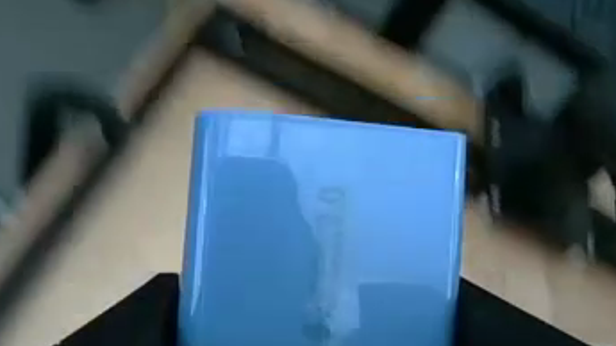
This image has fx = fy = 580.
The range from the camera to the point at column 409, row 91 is 65 centimeters.
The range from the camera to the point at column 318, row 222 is 10 centimeters.
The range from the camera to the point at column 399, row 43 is 95 centimeters.
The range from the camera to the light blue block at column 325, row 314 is 9 centimeters.
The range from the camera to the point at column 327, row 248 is 10 centimeters.
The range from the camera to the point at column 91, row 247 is 37 centimeters.
